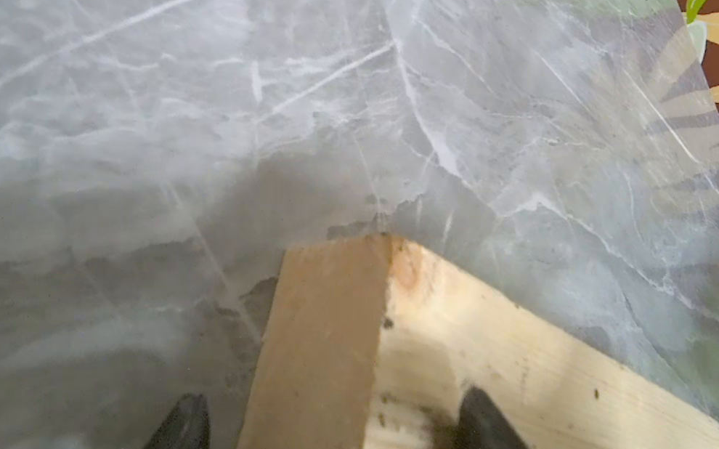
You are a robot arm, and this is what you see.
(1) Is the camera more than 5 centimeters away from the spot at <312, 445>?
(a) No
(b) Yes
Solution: (b) Yes
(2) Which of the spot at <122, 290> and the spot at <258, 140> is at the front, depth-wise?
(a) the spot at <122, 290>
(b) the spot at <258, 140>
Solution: (a) the spot at <122, 290>
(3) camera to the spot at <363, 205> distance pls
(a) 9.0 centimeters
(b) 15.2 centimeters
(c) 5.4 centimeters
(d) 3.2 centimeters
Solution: (b) 15.2 centimeters
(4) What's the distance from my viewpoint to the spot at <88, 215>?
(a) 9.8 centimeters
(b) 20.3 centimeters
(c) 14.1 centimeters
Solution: (a) 9.8 centimeters
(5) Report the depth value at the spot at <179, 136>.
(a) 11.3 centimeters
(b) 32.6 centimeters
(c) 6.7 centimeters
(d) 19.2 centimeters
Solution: (a) 11.3 centimeters
